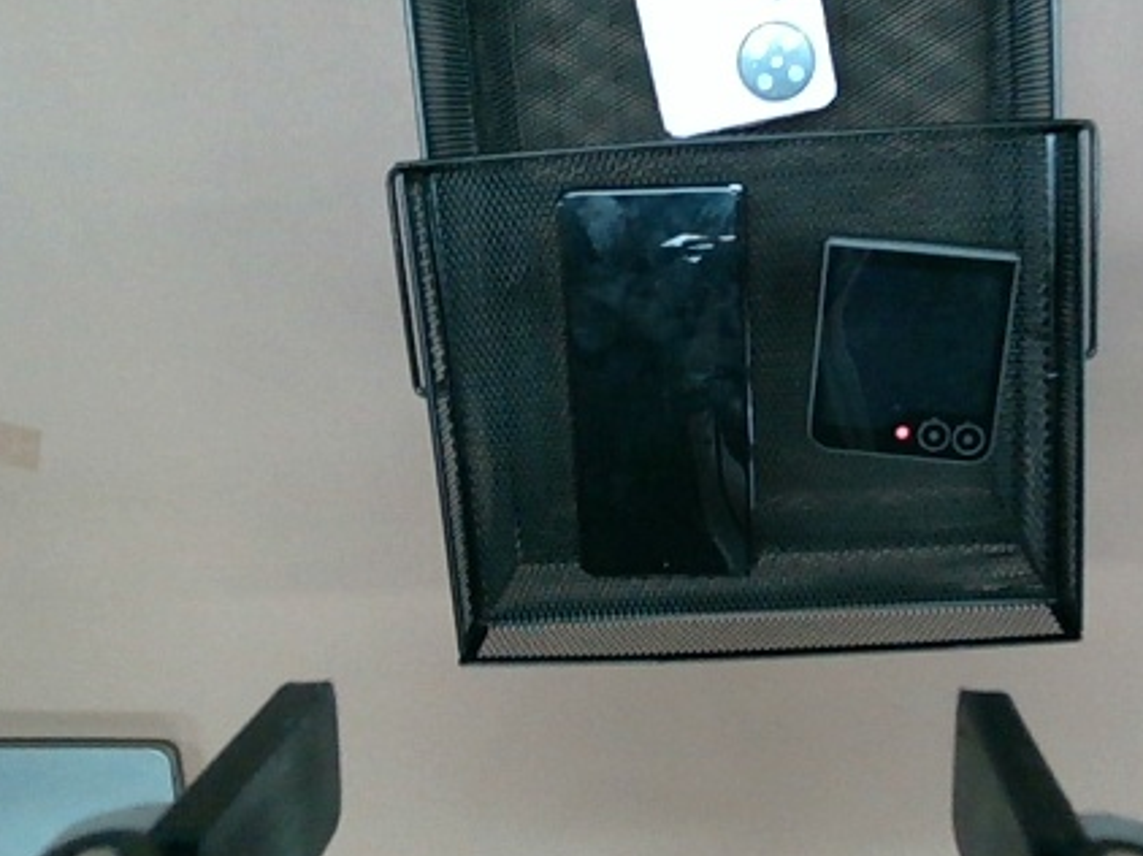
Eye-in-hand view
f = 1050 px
Query: Suppose another picture is butted against this photo's right edge. Is the squarish black phone at pixel (914, 350) nearer that shared border than the opposite edge?
(1) yes (2) no
Result: (1)
Query: If you traced a finger across the picture starting from its left side, would it hit the squarish black phone at pixel (914, 350) after the slab at pixel (656, 380)?
(1) no (2) yes
Result: (2)
Query: Suppose the image is mirrored top-to-bottom; is the squarish black phone at pixel (914, 350) then positioned lower in it than the lavender-white phone at pixel (738, 12)?
(1) yes (2) no
Result: (2)
